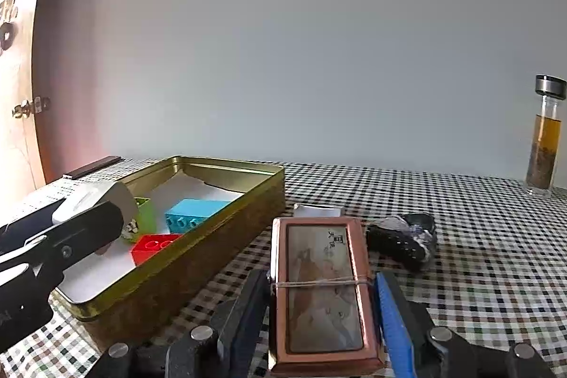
The real width of the copper-framed picture box @ (323, 293) is roughly 1.5 inches.
From the viewpoint of this photo, the copper-framed picture box @ (323, 293) is 4.3 inches away.
From the viewpoint of this photo, the tin @ (202, 250) is 8.4 inches away.
